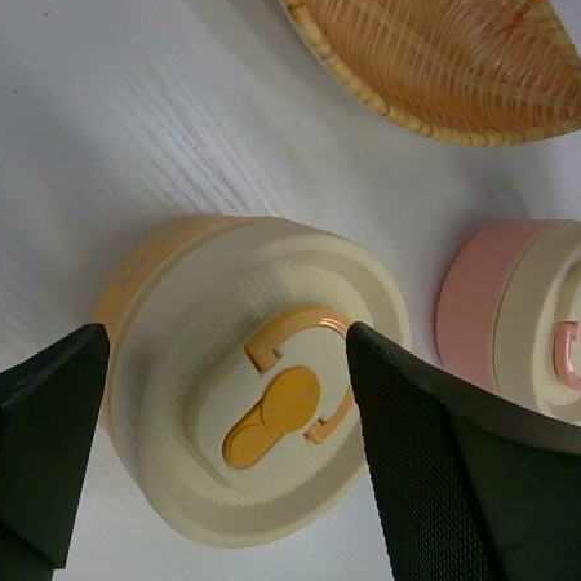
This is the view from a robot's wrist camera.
[request] How distant is the tan woven dish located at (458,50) from the gripper fingertips?
[reply] 21.8 centimeters
